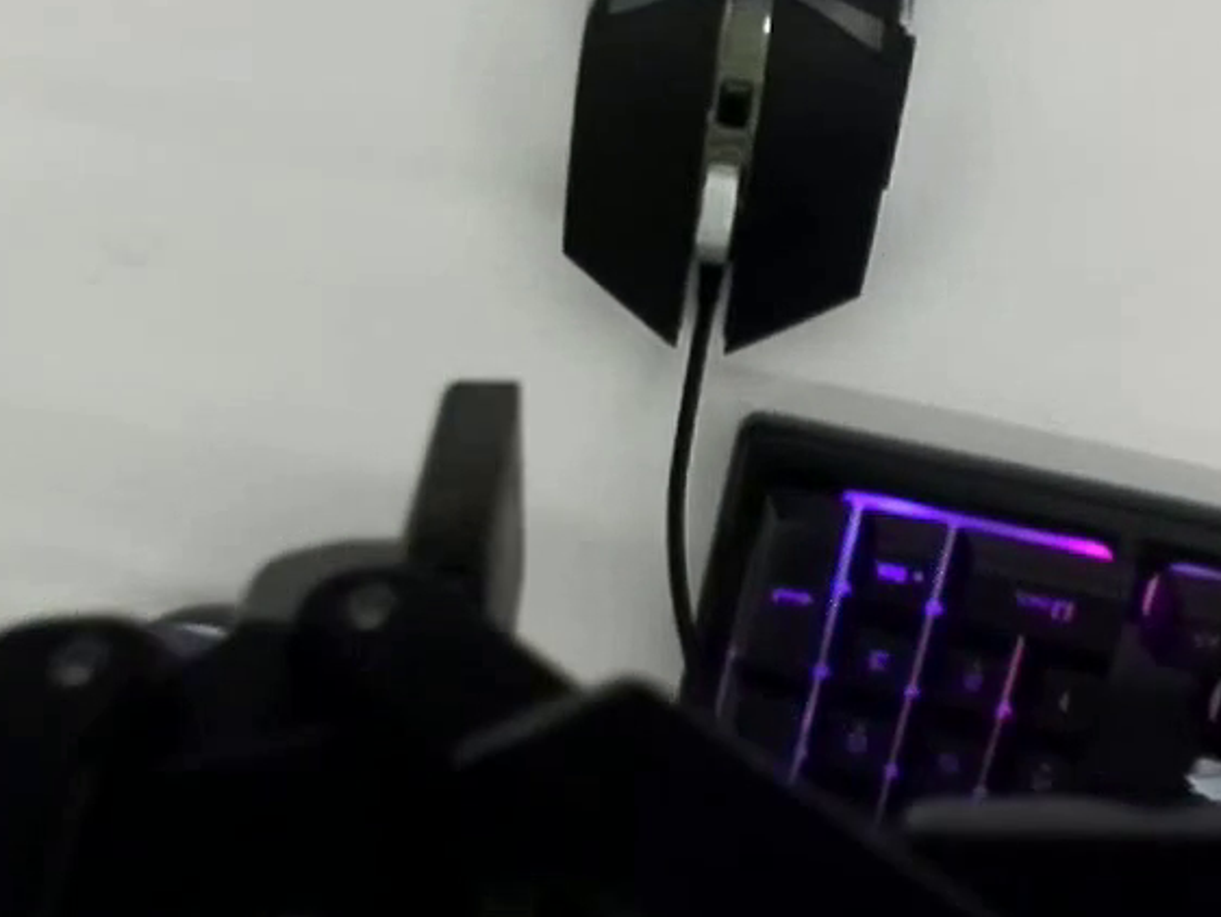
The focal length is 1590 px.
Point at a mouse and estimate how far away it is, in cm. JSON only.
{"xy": [741, 85], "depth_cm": 29.4}
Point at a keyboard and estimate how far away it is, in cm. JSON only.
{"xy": [991, 629], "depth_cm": 31.7}
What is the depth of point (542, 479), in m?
0.352
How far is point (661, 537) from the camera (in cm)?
35.4
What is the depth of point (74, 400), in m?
0.355
